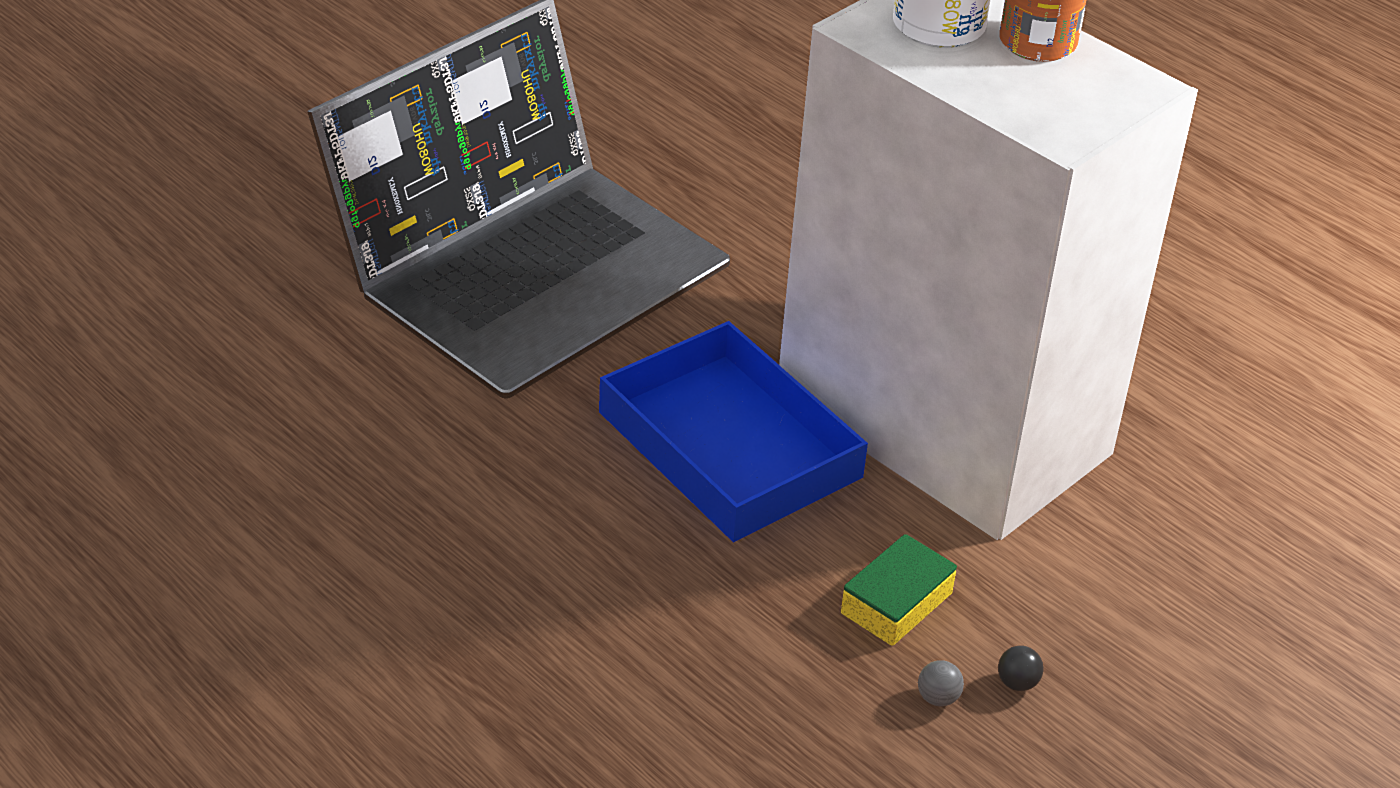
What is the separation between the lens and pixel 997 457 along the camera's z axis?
2.261 metres

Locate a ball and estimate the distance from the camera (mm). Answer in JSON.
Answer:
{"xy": [940, 683], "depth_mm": 2122}

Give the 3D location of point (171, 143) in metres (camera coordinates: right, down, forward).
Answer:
(-0.635, -0.301, 2.757)

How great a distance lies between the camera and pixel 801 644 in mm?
2199

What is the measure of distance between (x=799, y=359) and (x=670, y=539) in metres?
0.256

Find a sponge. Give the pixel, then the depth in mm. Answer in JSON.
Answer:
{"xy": [898, 589], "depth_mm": 2207}

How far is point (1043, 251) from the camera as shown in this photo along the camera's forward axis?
208.5cm

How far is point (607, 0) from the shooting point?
3.051 m

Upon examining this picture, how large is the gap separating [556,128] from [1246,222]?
2.733 feet

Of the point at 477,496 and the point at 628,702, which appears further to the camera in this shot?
the point at 477,496

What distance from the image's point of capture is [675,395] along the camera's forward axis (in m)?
2.457

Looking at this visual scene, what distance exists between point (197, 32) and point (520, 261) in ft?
2.097

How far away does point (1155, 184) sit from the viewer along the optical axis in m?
2.161

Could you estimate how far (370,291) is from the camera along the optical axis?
2547 millimetres

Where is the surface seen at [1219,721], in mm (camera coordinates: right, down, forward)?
(488, 308, 2154)

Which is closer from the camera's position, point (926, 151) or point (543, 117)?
point (926, 151)

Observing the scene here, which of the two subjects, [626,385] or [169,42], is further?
[169,42]

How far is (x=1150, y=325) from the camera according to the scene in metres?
2.593

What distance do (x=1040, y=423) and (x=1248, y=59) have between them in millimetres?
989
